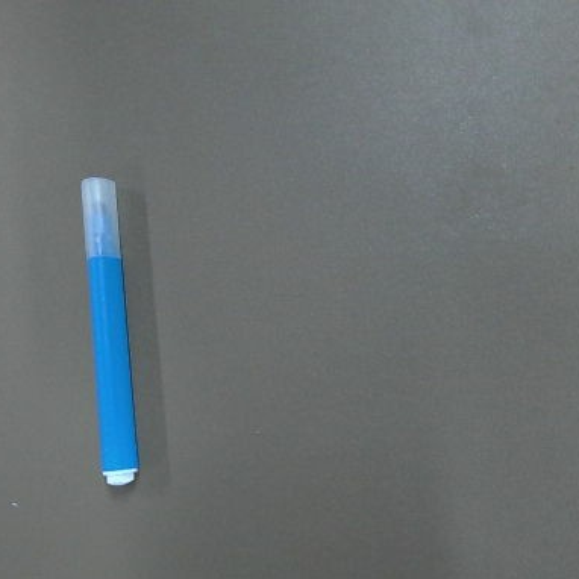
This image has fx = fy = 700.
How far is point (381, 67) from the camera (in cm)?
29.9
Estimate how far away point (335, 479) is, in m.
0.290
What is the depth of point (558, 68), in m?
0.285
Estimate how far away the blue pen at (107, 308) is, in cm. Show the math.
Actual size ≈ 13.5 cm
Edges: (98, 177), (121, 484)
Size in the image = √((121 - 98)² + (484 - 177)²) = 308 px
Distance from the camera = focal length × actual size / size in the image = 700 × 13.5 / 308 = 30.7 cm
